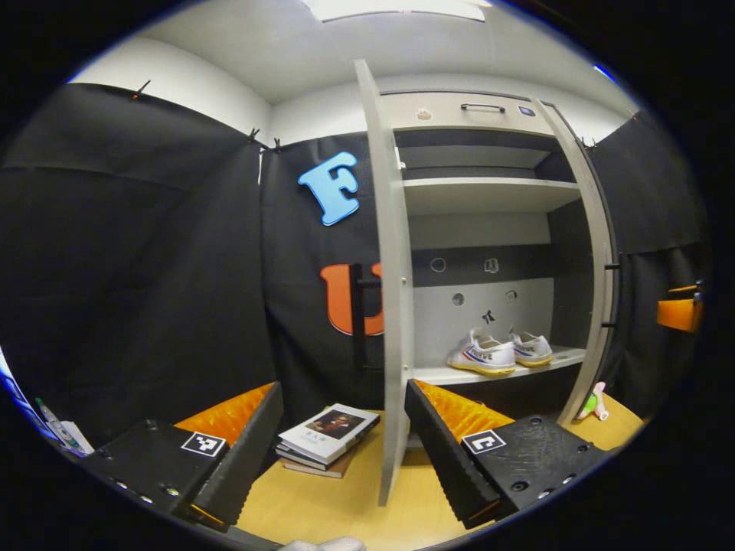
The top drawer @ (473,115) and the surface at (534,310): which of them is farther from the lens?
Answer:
surface at (534,310)
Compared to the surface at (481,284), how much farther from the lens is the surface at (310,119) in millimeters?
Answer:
937
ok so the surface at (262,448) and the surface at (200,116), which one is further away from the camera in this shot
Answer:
surface at (200,116)
